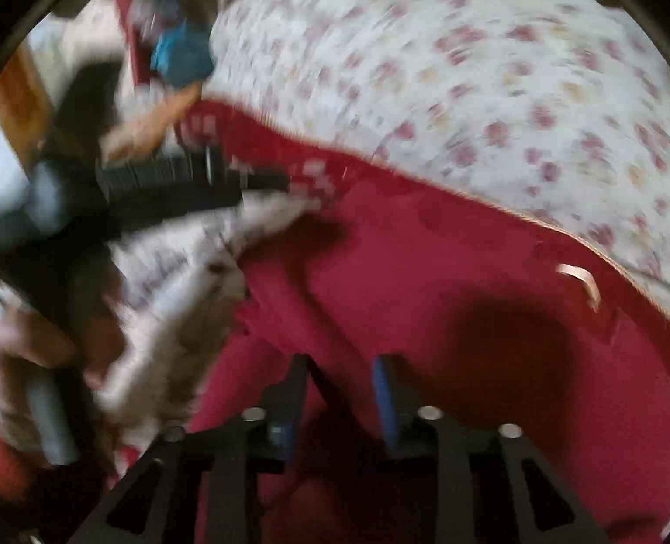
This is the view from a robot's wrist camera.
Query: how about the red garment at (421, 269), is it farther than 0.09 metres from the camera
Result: Yes.
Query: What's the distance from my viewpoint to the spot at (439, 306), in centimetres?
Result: Approximately 13.0 centimetres.
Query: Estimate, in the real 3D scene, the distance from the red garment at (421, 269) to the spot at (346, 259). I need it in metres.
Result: Best guess: 0.044 metres.
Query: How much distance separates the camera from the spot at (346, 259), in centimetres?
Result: Its depth is about 16.1 centimetres.
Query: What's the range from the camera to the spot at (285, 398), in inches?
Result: Close to 3.2 inches.
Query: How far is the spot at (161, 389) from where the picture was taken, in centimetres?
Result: About 14.9 centimetres.
